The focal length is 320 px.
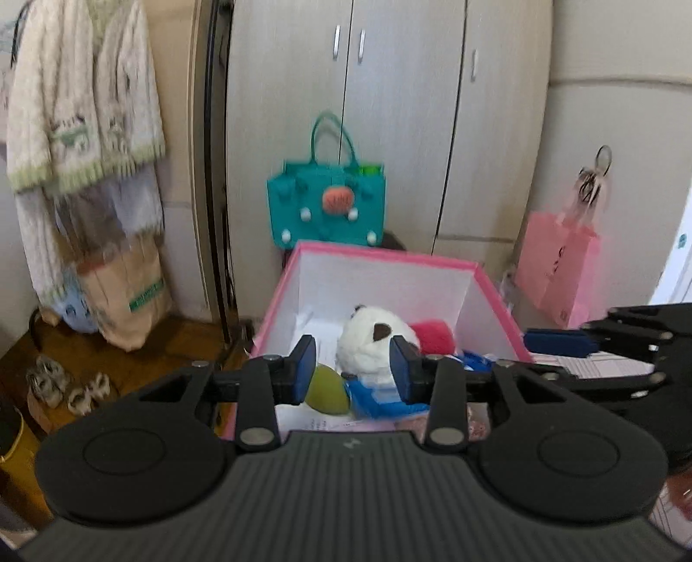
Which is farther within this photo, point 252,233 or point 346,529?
point 252,233

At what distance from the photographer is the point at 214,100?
2.777 ft

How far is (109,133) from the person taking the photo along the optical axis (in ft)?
2.249

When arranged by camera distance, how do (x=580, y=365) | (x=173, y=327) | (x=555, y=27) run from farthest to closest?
(x=173, y=327) > (x=555, y=27) > (x=580, y=365)

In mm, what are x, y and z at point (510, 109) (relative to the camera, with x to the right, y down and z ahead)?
(552, -568, 872)

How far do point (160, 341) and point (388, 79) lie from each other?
4.305ft

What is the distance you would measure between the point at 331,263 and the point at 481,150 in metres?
0.853

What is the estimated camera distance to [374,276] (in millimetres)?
363

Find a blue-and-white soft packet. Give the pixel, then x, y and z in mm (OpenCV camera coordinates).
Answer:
[379,396], at (27, 93, 247)

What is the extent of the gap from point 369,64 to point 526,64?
1.807ft

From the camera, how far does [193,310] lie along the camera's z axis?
4.364 feet

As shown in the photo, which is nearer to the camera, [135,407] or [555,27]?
[135,407]

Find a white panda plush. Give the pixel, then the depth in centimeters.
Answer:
(373, 338), 29.3 centimeters

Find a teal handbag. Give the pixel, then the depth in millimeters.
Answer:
(327, 208), 790 millimeters

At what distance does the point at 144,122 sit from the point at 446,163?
3.224 feet

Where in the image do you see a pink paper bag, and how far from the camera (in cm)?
[559,268], 77.1 cm

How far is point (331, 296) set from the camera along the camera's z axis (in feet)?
1.246

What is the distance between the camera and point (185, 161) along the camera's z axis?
100.8 cm

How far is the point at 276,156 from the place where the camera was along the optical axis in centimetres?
92.1

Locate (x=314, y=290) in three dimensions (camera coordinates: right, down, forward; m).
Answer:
(-0.037, 0.011, 0.376)

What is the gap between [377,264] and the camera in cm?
35.6

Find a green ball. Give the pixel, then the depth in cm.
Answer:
[327, 390], 28.1 cm
